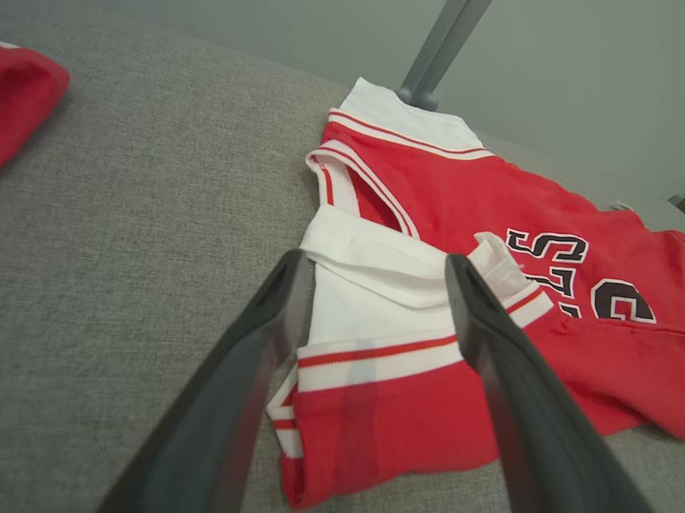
The z-distance from the camera to pixel (673, 157) is 745 mm.
The nearer to the camera, of pixel (465, 459) and pixel (235, 426), is pixel (235, 426).
Pixel (301, 489) sits 115 mm from the camera.
The picture puts pixel (565, 75) at a depth of 575 mm.
The camera's distance to pixel (501, 29) is greater than its distance to pixel (621, 305) by 287 mm.
